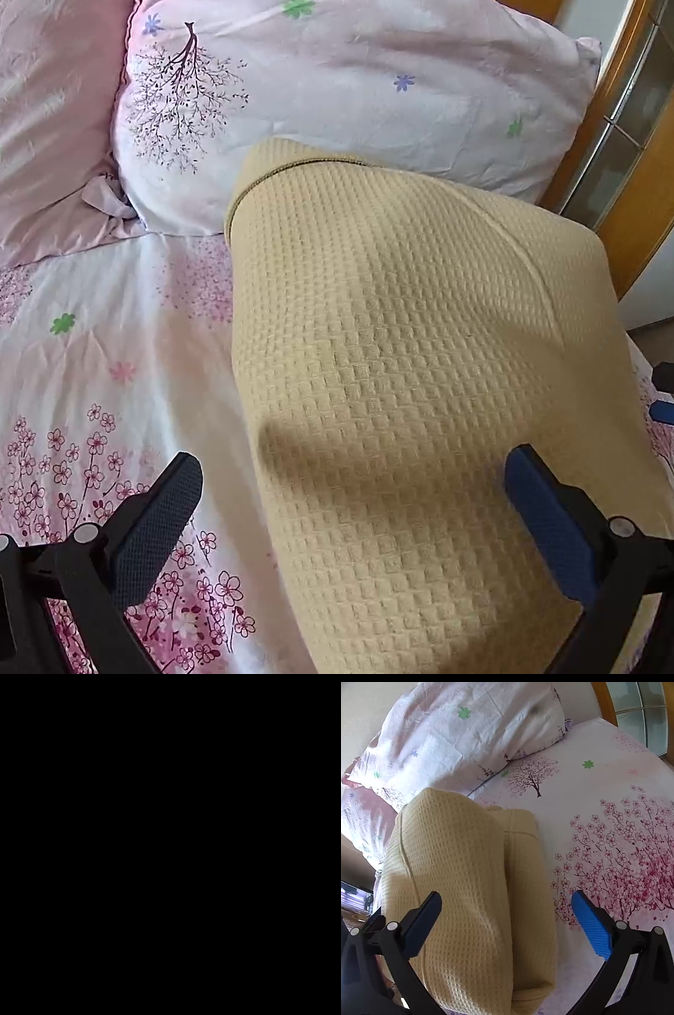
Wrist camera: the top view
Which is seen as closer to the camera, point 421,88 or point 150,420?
point 150,420

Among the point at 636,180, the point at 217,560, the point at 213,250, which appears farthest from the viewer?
the point at 636,180

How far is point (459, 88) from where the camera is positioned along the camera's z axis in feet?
0.861

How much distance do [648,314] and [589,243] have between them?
6.785ft

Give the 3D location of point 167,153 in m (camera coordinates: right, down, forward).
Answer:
(-0.155, -0.166, 0.276)

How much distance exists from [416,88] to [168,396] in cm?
31.2

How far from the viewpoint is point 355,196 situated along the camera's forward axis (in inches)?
7.42

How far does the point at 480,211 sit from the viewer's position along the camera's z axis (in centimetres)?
19.0

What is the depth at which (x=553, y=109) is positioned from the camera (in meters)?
0.305

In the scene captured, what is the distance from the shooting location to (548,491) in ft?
0.244

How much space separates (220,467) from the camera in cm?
19.6

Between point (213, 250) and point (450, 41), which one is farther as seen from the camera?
point (213, 250)

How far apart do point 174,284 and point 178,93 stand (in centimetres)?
16.9

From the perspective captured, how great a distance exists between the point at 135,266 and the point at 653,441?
0.564 metres

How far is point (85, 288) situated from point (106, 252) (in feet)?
0.171

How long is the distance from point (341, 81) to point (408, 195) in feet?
0.516

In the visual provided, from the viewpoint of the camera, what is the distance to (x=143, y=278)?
0.286 meters

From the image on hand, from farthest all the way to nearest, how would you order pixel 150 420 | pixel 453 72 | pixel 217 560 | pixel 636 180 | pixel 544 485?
pixel 636 180 > pixel 453 72 > pixel 150 420 > pixel 217 560 > pixel 544 485

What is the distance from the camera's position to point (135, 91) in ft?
0.784

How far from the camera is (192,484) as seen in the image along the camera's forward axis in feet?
0.325

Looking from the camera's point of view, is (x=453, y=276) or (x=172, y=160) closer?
(x=453, y=276)

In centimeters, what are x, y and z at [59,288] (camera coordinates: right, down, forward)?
(-25.0, -4.5, 25.8)

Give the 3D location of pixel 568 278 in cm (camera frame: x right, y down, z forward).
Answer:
(13.5, -3.5, 18.3)
